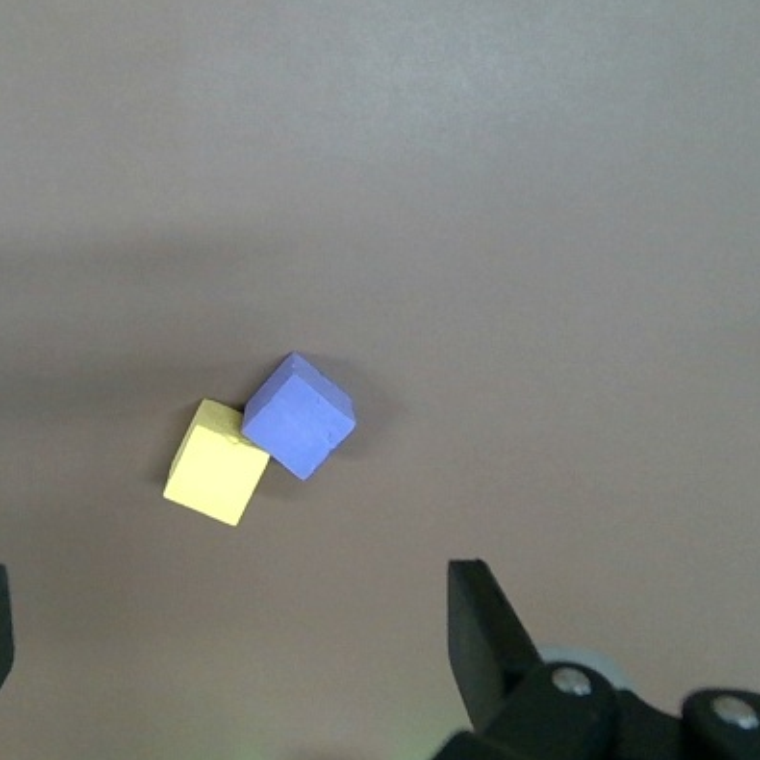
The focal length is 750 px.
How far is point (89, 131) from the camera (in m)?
0.544
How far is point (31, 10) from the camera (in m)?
0.527
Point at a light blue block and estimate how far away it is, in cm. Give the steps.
Position in the image: (299, 416)
Endpoints: (261, 386), (335, 448)
Size in pixels = sqrt((335 - 261)**2 + (448 - 386)**2) = 97 px
True size ~ 7.0 cm
Distance from the camera = focal length * true size / size in pixels = 750 * 7.0 / 97 = 54.1 cm
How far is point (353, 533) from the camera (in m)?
0.609
